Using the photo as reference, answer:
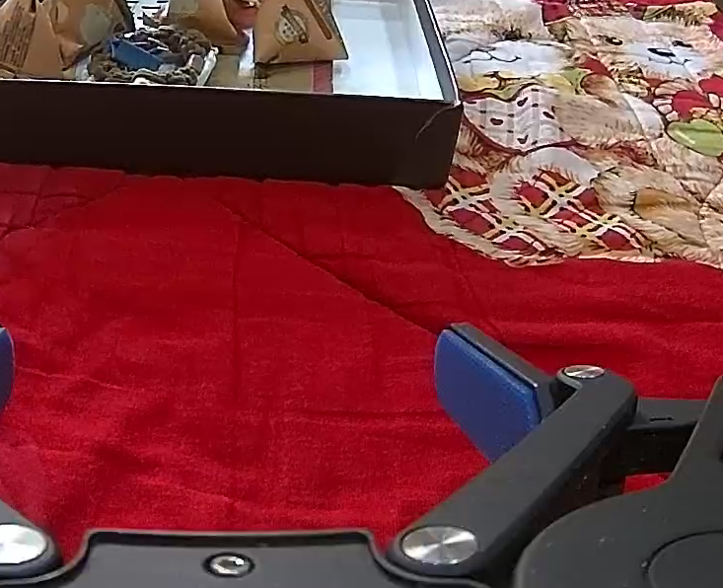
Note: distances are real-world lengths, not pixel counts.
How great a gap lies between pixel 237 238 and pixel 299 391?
3.03 inches

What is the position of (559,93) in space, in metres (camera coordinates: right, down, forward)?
(0.110, -0.103, 0.379)

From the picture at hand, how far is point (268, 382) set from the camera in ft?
0.75

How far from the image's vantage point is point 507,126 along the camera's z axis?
355 millimetres

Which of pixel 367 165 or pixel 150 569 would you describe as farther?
pixel 367 165

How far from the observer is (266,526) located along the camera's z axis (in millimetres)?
191

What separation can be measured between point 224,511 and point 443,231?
14.8 cm

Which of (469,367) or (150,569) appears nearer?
(150,569)

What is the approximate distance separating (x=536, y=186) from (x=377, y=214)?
7.7 centimetres

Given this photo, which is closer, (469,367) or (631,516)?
(631,516)

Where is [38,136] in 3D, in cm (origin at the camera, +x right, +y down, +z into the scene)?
(-13.6, -6.4, 28.5)

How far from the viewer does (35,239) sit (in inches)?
10.26

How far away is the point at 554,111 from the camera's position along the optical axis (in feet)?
1.17

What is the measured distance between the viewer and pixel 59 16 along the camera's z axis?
33.8 centimetres

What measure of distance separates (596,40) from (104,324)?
0.36 meters

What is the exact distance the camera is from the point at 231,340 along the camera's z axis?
0.780 ft

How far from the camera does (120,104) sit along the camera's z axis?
0.28m
